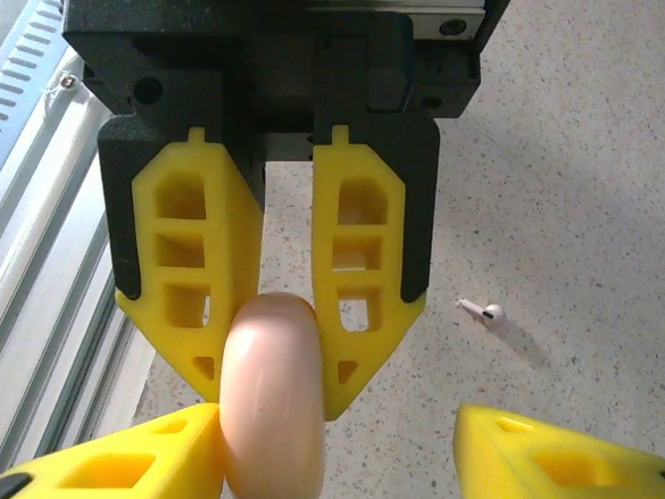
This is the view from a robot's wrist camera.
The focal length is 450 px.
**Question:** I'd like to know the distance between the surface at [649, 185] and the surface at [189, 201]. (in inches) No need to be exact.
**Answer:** approximately 16 inches

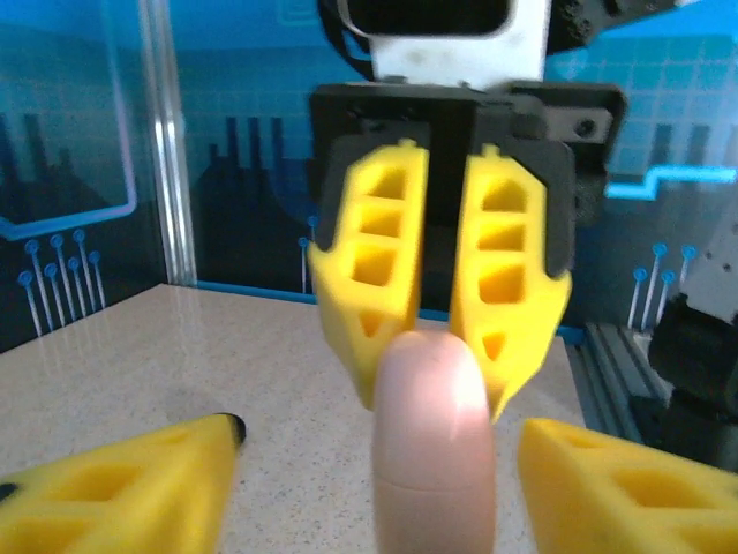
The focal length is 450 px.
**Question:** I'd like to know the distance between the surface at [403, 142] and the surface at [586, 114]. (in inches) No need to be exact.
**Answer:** approximately 2 inches

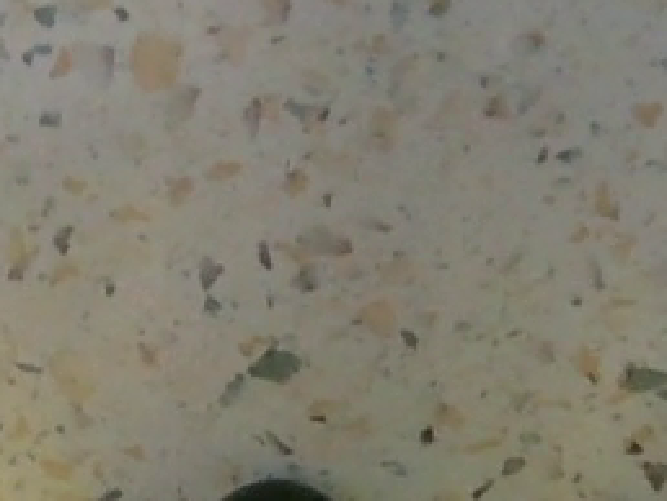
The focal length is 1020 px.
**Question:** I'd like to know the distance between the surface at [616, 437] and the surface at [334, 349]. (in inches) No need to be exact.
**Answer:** approximately 1 inch

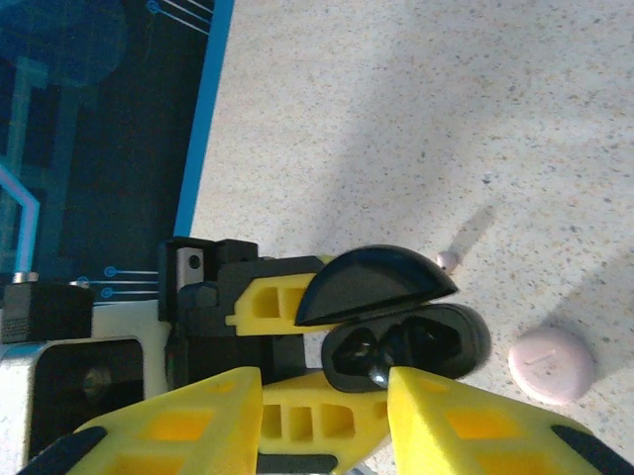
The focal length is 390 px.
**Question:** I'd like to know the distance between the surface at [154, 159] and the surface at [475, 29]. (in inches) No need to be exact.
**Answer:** approximately 21 inches

